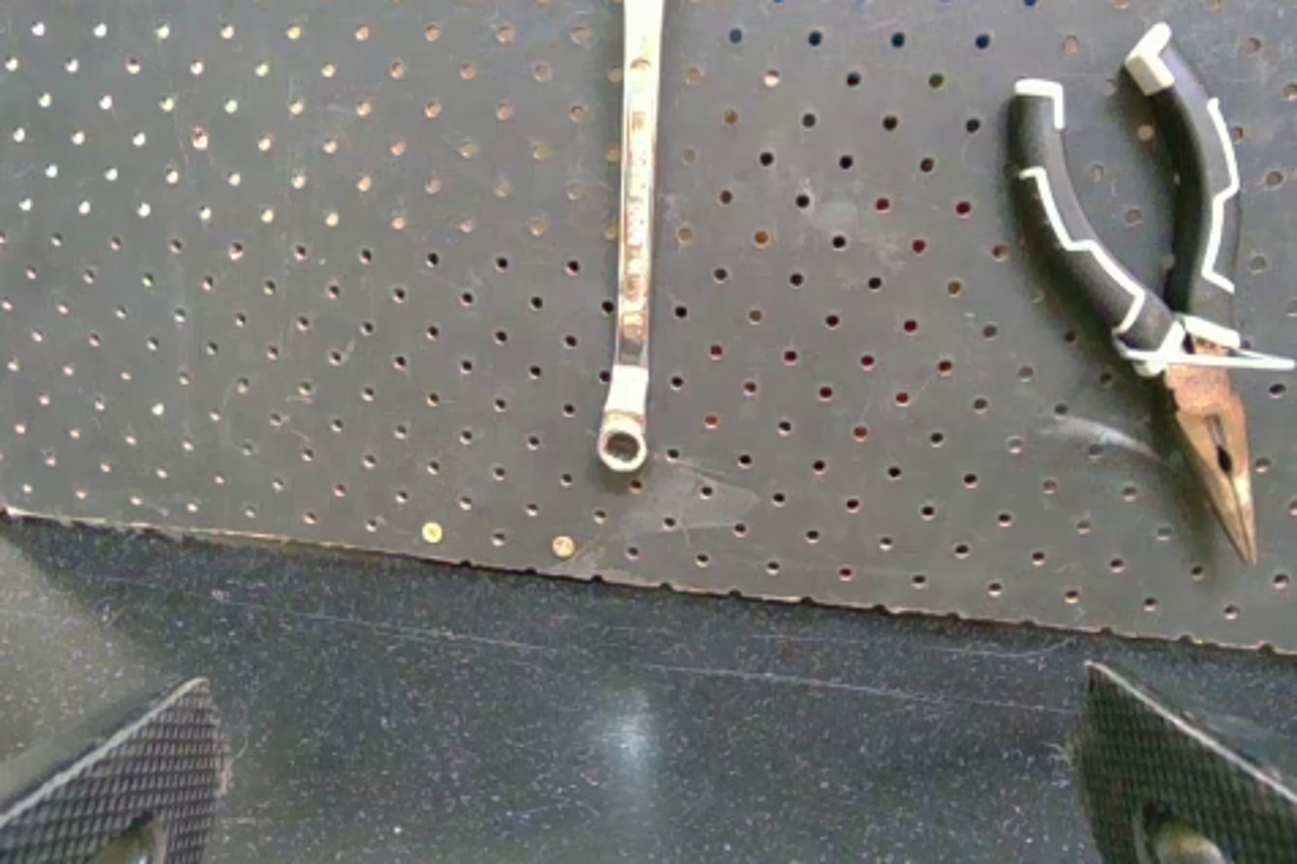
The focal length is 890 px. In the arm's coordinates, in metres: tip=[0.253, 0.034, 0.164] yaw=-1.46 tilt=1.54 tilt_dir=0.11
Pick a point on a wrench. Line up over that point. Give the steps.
Wrench: pixel (638, 178)
Where the gripper would land: below the image
Error right in the image ≈ -0.008 m
Error up in the image ≈ 0.224 m
Image right, in the arm's axes = (cos(yaw), sin(yaw)) = (cos(-1.46), sin(-1.46)) = (0.111, -0.994)
Image up, in the arm's axes = (-sin(yaw), cos(yaw)) = (0.994, 0.111)
Move = error right * image right + error up * image up = -0.008 * (0.111, -0.994) + 0.224 * (0.994, 0.111) = (0.222, 0.033) m
Goal = tip + move = (0.253, 0.034) + (0.222, 0.033) = (0.475, 0.067) m
Length of the move = sqrt(0.222^2 + 0.033^2) = 0.224 m
Lined up to begin with (within 0.02 m)? 0.224 >= 0.02, so no
